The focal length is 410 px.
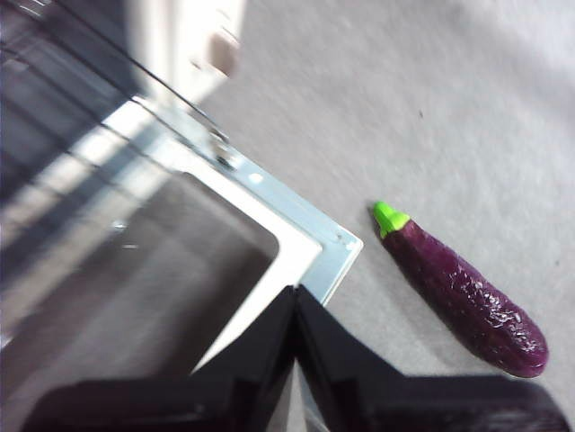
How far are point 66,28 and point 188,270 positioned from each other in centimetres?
19.4

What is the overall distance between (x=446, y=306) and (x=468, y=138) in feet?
0.62

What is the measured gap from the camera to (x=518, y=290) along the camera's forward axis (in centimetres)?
35.6

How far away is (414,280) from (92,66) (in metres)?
0.29

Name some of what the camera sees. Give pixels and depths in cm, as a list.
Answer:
- open door (305, 256): 26.3 cm

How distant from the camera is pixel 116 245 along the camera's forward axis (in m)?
0.28

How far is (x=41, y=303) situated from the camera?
254mm

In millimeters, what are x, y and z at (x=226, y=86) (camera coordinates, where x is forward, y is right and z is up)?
(354, -58, 112)

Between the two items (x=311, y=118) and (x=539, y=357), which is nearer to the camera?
(x=539, y=357)

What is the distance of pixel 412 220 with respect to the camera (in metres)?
0.32

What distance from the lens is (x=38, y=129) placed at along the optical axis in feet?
0.90

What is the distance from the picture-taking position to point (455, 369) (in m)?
0.31

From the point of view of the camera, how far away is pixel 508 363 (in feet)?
0.97

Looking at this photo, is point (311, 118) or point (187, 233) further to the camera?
point (311, 118)

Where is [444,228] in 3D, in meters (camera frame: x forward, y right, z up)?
(0.360, 0.132, -0.010)

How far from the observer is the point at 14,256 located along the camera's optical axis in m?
0.23

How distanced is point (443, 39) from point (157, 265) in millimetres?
391
